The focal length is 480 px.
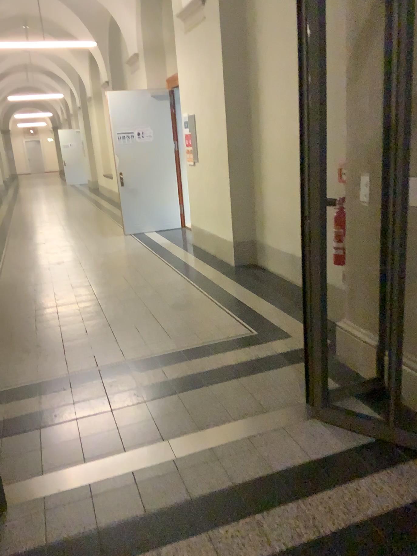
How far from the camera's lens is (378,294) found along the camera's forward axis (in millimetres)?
2549

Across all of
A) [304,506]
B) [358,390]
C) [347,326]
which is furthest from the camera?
[347,326]

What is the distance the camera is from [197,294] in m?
4.75

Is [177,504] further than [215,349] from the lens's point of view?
No

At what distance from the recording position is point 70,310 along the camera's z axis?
4.60 m

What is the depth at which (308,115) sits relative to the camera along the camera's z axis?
7.11 feet

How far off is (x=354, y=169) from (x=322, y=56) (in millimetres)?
887

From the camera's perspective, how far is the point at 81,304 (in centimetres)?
476

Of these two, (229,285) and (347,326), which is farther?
(229,285)

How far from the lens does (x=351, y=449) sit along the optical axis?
233 centimetres

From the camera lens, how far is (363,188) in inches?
109

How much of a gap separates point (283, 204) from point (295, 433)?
2.83 meters

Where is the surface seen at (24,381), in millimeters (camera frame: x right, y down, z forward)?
(-1249, 701, 3290)

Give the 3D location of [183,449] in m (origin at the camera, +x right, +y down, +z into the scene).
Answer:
(-0.12, 0.86, 2.44)

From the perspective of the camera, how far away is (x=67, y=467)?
2359 millimetres

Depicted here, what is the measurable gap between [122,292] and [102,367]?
1.65m

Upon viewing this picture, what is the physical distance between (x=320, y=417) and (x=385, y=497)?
61 cm

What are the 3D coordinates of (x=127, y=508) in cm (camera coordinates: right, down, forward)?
(-35, 98, 207)

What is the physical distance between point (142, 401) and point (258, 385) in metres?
0.71

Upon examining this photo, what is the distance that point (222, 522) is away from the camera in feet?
6.47

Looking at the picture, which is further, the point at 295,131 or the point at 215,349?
the point at 295,131

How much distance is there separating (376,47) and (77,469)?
8.45 feet

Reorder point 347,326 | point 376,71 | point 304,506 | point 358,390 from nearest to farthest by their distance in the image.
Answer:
point 304,506, point 376,71, point 358,390, point 347,326
